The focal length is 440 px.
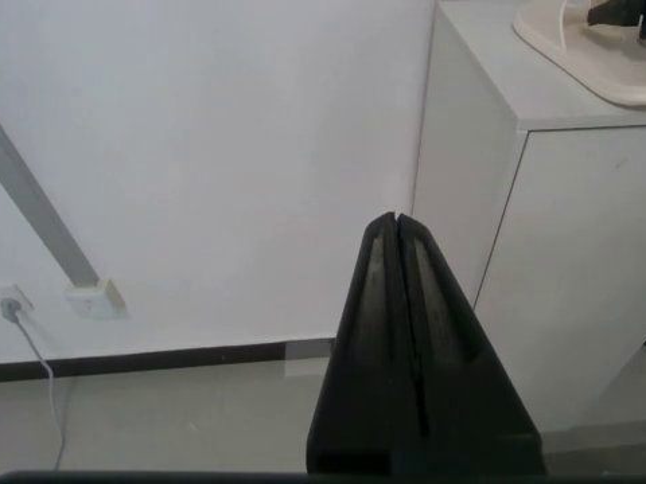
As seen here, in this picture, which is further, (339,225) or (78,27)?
(339,225)

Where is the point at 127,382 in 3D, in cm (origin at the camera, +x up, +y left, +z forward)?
(-30.7, 42.5, 99.9)

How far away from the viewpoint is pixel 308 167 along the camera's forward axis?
0.649 meters

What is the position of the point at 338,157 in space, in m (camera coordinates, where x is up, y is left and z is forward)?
(0.121, -0.023, 0.639)

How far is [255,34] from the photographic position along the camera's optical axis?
20.54 inches

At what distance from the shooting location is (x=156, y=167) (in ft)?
2.114

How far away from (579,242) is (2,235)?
80.5 cm

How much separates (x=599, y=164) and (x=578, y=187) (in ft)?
0.072

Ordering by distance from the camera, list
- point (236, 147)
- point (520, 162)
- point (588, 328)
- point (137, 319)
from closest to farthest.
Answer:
point (520, 162), point (588, 328), point (236, 147), point (137, 319)

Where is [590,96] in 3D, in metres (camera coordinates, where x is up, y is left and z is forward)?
(0.107, -0.195, 0.308)

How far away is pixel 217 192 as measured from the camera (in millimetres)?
679

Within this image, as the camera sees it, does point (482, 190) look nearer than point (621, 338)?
Yes

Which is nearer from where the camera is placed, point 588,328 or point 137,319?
point 588,328

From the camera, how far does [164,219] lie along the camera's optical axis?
2.341ft

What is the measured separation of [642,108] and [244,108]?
446 millimetres

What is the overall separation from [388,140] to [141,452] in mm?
777

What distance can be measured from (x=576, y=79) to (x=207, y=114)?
43.5 cm

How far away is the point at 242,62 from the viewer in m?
0.544

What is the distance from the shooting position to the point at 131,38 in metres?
0.523

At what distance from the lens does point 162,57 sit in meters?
0.538

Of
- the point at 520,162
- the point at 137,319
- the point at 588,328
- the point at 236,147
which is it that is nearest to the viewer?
the point at 520,162

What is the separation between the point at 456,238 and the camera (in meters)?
0.459

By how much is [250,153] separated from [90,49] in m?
0.217
